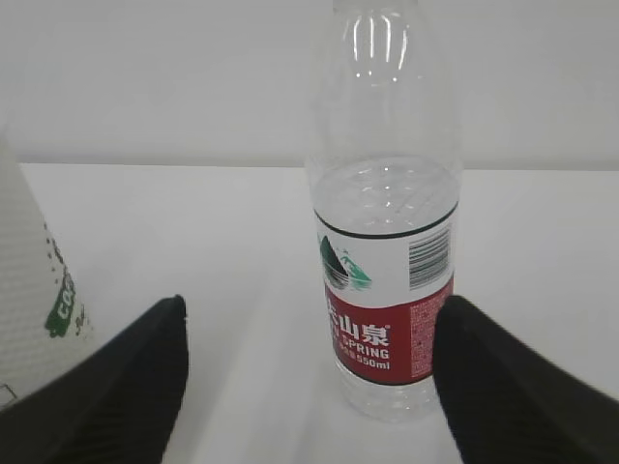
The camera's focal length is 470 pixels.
What distance separates pixel (402, 101) from the camera? Answer: 44.9 centimeters
Which is closer to where the photo was taken from, pixel (233, 275) or pixel (455, 417)? Answer: pixel (455, 417)
Which has the larger distance to the camera, pixel (394, 429) or pixel (423, 65)? Answer: pixel (423, 65)
What's the camera depth reading for pixel (435, 132)? Answer: 46.0 centimeters
Depth reading at pixel (440, 140)? Answer: 46.4 centimeters
